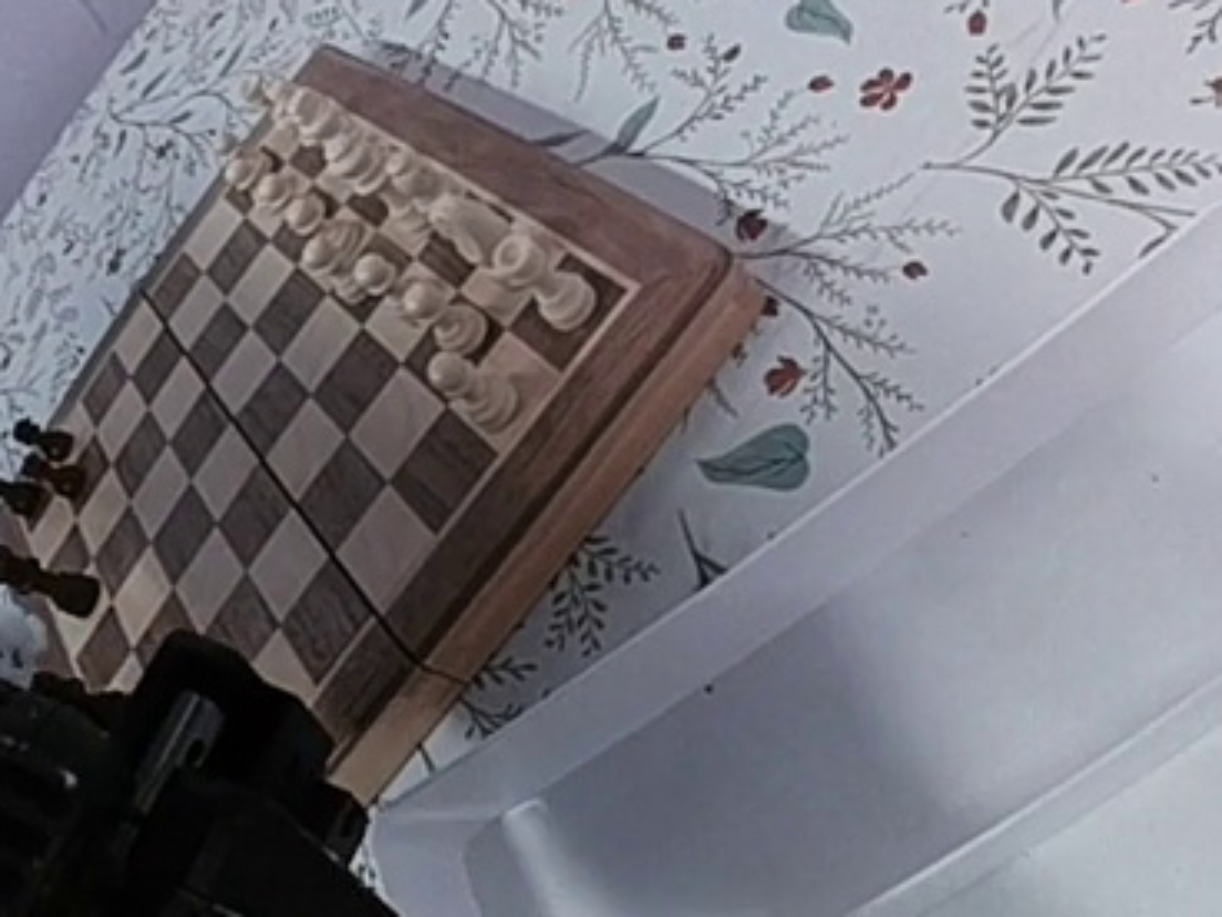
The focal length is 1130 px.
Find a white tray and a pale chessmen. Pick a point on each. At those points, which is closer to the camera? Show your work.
White tray: pixel (1127, 742), depth: about 20.3 cm
Pale chessmen: pixel (486, 397), depth: about 31.9 cm
Depths: 20.3 < 31.9
Closer: white tray
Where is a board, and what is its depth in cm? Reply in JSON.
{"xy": [293, 503], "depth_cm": 37.1}
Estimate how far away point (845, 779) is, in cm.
25.1
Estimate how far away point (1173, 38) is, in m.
0.257
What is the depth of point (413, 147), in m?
0.405
